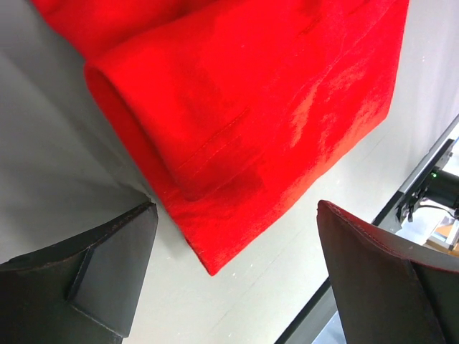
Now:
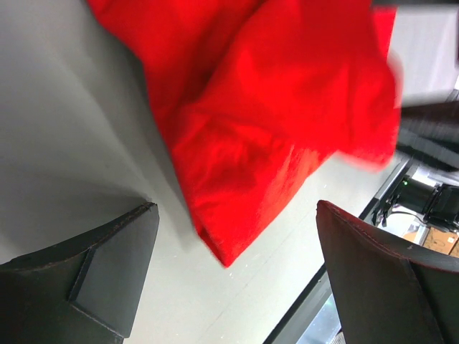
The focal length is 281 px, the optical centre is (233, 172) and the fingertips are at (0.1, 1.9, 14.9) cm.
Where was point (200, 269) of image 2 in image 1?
[198, 270]
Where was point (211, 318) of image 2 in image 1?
[215, 318]
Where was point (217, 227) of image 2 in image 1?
[198, 236]
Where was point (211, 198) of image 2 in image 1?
[188, 209]
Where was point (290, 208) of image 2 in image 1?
[298, 206]
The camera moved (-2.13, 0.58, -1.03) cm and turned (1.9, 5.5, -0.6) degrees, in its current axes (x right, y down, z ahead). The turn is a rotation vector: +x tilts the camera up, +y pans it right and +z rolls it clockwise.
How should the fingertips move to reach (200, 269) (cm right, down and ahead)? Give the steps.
Same point in image 1: (198, 270)
Lens distortion: small
Without the rotation = (198, 270) rotated by (-1.9, -5.5, 0.6) degrees = (168, 282)
Parallax in x = 168 - 200 = -32 px
Pixels from centre = 168 - 233 = -65 px
Depth = (focal length · move right - pixels from centre · move ahead) / parallax = (281 · (-2.13) - (-65) · (-1.03)) / (-32) = (-598.53 - 66.95) / (-32) = -665.48 / (-32) = 20.8 cm
Right of the camera = (x - centre x) · depth / focal length = (200 - 233) · 20.8 / 281 = -2.4 cm
Down from the camera = (y - centre y) · depth / focal length = (269 - 172) · 20.8 / 281 = 7.2 cm
From the fingertips = (right, down, depth) - fingertips = (-2.4, 7.2, 20.8) - (0.1, 1.9, 14.9) = (-2.5, 5.3, 5.9) cm
Would closing now pinch that exact spot? no
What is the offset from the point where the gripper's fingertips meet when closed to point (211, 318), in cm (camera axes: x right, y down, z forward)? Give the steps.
Same point in image 1: (215, 318)
Lens distortion: small
Without the rotation = (215, 318) rotated by (-1.9, -5.5, 0.6) degrees = (185, 331)
Parallax in x = 185 - 211 = -26 px
Pixels from centre = 185 - 233 = -48 px
Depth = (focal length · move right - pixels from centre · move ahead) / parallax = (281 · (-2.13) - (-48) · (-1.03)) / (-26) = (-598.53 - 49.44) / (-26) = -647.97 / (-26) = 24.9 cm
Right of the camera ≈ -2.0 cm
Down from the camera ≈ 13.1 cm
From the fingertips = (right, down, depth) - fingertips = (-2.0, 13.1, 24.9) - (0.1, 1.9, 14.9) = (-2.1, 11.2, 10.0) cm
Would closing now pinch that exact spot? no
